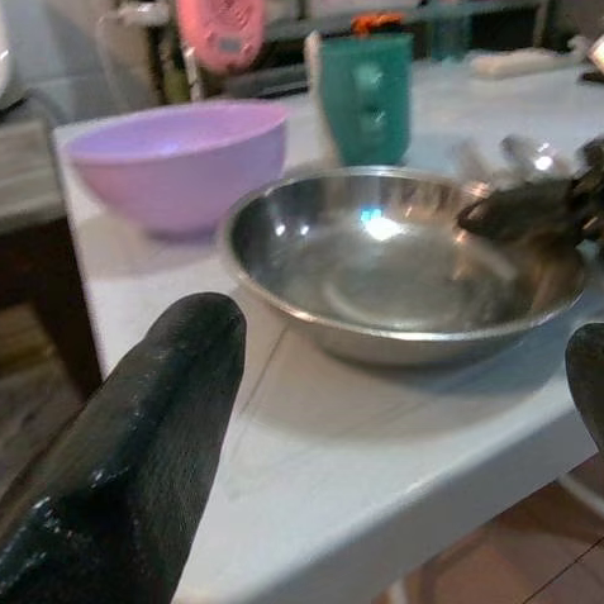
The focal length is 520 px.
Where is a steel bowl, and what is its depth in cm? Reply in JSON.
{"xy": [358, 252], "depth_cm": 28.7}
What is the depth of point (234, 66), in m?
0.71
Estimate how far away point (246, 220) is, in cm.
25.2
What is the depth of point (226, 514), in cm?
15.8
